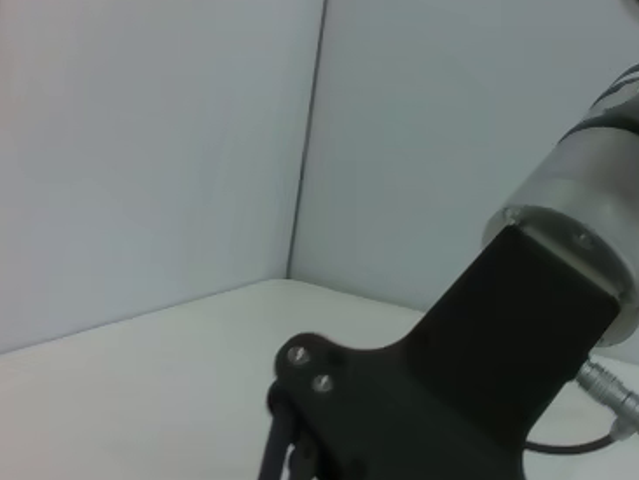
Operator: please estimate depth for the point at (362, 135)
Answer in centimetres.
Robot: 92.8 centimetres
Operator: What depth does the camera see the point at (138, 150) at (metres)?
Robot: 0.713 metres
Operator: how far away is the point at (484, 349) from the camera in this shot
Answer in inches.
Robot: 11.6 inches
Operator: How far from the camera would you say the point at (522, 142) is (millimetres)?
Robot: 862 millimetres
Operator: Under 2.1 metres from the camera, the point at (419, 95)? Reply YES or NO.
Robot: YES
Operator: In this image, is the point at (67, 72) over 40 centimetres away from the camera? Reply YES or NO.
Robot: YES
